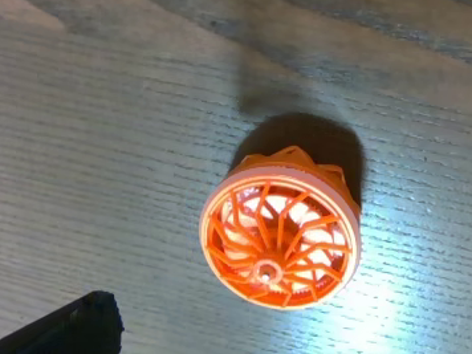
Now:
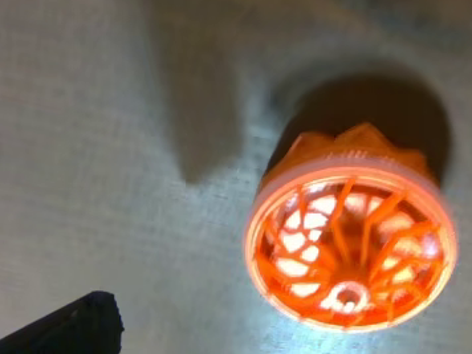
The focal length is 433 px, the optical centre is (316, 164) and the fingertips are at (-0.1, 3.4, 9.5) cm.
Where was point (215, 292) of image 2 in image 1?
[195, 286]
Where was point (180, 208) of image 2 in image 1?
[164, 217]
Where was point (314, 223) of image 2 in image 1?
[246, 217]
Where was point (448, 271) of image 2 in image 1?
[354, 256]
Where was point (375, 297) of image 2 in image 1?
[294, 274]
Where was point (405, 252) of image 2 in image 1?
[315, 239]
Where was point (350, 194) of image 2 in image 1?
[271, 193]
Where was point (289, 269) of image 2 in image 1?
[233, 256]
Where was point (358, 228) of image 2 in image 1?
[276, 220]
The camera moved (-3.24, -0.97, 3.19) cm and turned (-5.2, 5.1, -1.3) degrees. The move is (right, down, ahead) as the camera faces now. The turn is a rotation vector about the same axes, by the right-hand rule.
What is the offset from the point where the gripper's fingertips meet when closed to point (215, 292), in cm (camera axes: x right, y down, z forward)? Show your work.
In image 1: (195, 286)
Lens distortion: small
Corrected for the turn = (195, 286) rotated by (5.2, -5.1, 1.3) degrees = (153, 244)
Shift in x = 153 - 215 = -62 px
Pixels from centre = 153 - 316 = -163 px
Depth = (focal length × move right - pixels from centre × move ahead) / shift = (433 × (-3.24) - (-163) × 3.19) / (-62) = (-1402.92 - (-519.97)) / (-62) = -882.95 / (-62) = 14.2 cm
Right of the camera = (x - centre x) × depth / focal length = (215 - 316) × 14.2 / 433 = -3.3 cm
Down from the camera = (y - centre y) × depth / focal length = (292 - 164) × 14.2 / 433 = 4.2 cm
From the fingertips = (right, down, depth) - fingertips = (-3.3, 4.2, 14.2) - (-0.1, 3.4, 9.5) = (-3.2, 0.8, 4.7) cm
Would the fingertips close on that exact spot? no
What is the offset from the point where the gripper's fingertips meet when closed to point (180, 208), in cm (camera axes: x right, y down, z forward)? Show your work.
In image 1: (164, 217)
Lens distortion: small
Corrected for the turn = (164, 217) rotated by (5.2, -5.1, 1.3) degrees = (120, 175)
Shift in x = 120 - 180 = -60 px
Pixels from centre = 120 - 316 = -196 px
Depth = (focal length × move right - pixels from centre × move ahead) / shift = (433 × (-3.24) - (-196) × 3.19) / (-60) = (-1402.92 - (-625.24)) / (-60) = -777.68 / (-60) = 13.0 cm
Right of the camera = (x - centre x) × depth / focal length = (180 - 316) × 13.0 / 433 = -4.1 cm
Down from the camera = (y - centre y) × depth / focal length = (208 - 164) × 13.0 / 433 = 1.3 cm
From the fingertips = (right, down, depth) - fingertips = (-4.1, 1.3, 13.0) - (-0.1, 3.4, 9.5) = (-4.0, -2.1, 3.5) cm
Would the fingertips close on that exact spot? no
